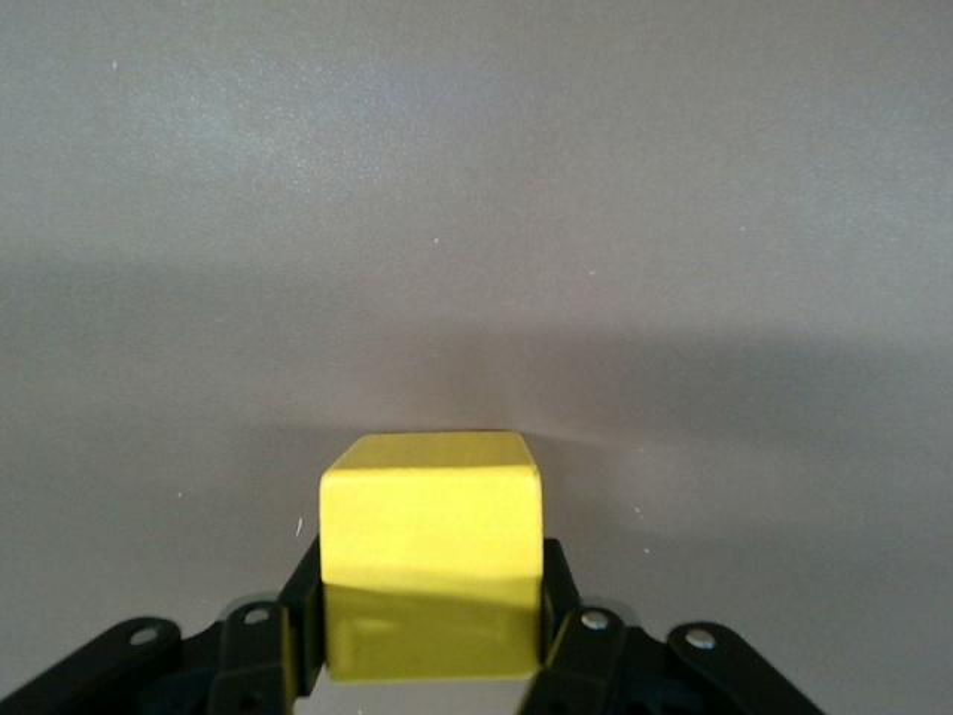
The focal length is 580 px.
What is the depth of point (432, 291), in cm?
16.8
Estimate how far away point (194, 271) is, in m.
0.169
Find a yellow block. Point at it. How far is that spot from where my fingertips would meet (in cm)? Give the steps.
Where the fingertips would meet: pixel (442, 569), depth ≈ 16.4 cm
Yellow block: pixel (432, 514), depth ≈ 13.5 cm
Ahead = object depth − fingertip depth = 13.5 − 16.4 = -2.9 cm
Right of the fingertips ≈ 0.0 cm
Down from the fingertips ≈ -2.4 cm
Straight-line distance = √(ahead² + right² + down²) = √((-2.9)² + 0.0² + (-2.4)²) = 3.8 cm
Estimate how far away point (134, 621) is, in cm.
11.2
